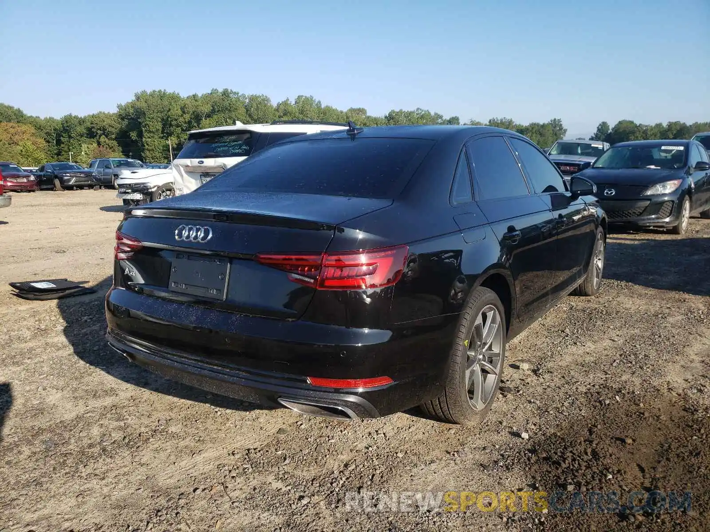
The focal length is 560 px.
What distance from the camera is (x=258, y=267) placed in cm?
252

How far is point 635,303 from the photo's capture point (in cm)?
567

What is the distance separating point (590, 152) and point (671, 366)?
14.1m

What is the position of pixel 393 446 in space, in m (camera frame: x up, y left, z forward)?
(-0.98, -0.21, 3.01)

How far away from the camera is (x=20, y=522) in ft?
7.75

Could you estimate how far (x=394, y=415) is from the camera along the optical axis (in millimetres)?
3361

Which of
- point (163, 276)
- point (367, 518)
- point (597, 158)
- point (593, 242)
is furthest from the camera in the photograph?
point (597, 158)

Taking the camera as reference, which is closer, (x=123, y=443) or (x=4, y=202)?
(x=123, y=443)

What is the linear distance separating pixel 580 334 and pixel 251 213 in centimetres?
336

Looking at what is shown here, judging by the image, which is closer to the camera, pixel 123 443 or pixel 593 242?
pixel 123 443

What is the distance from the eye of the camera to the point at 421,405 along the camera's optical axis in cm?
311

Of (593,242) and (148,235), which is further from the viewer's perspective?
(593,242)

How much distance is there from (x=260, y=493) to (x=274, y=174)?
1.83 metres

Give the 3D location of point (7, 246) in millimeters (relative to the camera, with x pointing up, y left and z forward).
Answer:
(323, 5812, 9305)

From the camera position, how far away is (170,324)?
276 cm

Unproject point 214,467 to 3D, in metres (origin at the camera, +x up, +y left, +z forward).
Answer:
(-1.01, 0.71, 2.79)

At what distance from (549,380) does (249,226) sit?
244 cm

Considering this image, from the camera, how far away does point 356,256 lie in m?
2.39

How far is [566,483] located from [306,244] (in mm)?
1659

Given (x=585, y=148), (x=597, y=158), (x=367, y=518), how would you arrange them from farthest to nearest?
1. (x=585, y=148)
2. (x=597, y=158)
3. (x=367, y=518)

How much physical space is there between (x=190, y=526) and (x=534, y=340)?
127 inches

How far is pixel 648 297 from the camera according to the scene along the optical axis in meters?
5.89

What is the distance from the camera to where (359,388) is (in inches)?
96.6
